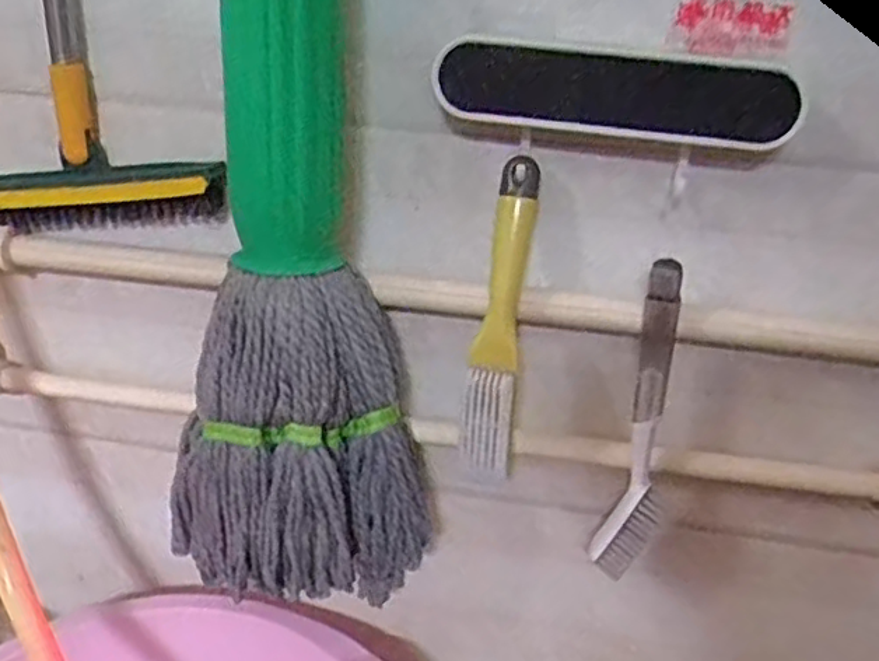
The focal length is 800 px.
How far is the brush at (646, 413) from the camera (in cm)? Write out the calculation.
Edge pixels: (681, 263), (610, 577)
Physical span parallel to the image plane ≈ 23.1 cm
Span in the image = √((681 - 610)² + (577 - 263)²) = 322 px
Distance from the camera = focal length · physical span / span in the image = 800 · 23.1 / 322 = 57.4 cm
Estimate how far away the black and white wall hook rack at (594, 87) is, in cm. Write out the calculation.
Edge pixels: (431, 73), (804, 113)
Physical span parallel to the image plane ≈ 23.5 cm
Span in the image = √((804 - 431)² + (113 - 73)²) = 375 px
Distance from the camera = focal length · physical span / span in the image = 800 · 23.5 / 375 = 50.1 cm
